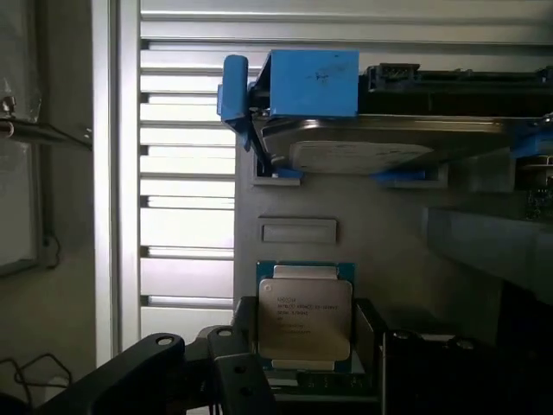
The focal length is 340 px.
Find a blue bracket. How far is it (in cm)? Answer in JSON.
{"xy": [346, 113], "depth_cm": 9.8}
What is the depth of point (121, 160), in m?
0.266
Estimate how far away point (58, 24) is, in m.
1.067
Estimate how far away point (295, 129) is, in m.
0.112
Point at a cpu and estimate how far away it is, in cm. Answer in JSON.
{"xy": [304, 316], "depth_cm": 14.0}
